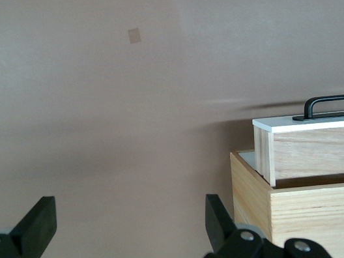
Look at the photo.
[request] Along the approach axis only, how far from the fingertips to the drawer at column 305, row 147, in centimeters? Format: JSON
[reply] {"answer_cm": 25.5}
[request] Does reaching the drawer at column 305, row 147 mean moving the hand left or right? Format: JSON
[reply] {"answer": "right"}
